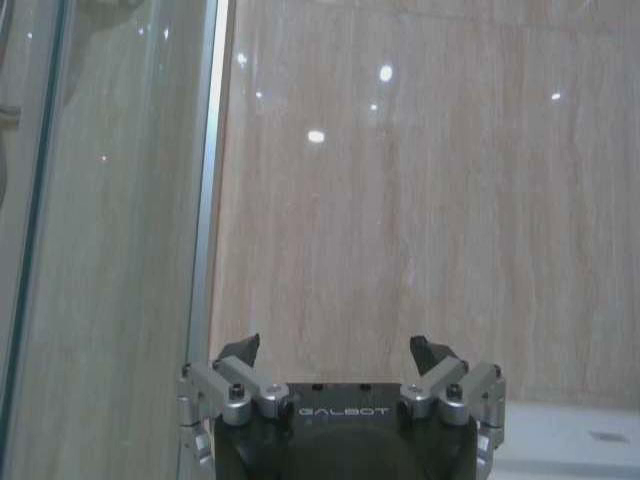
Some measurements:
The z-distance from the camera to the spot at pixel (372, 76) is 24.4 inches.
The camera is separated from the spot at pixel (453, 192) by 23.1 inches.
The photo places the spot at pixel (372, 208) at a depth of 22.5 inches.
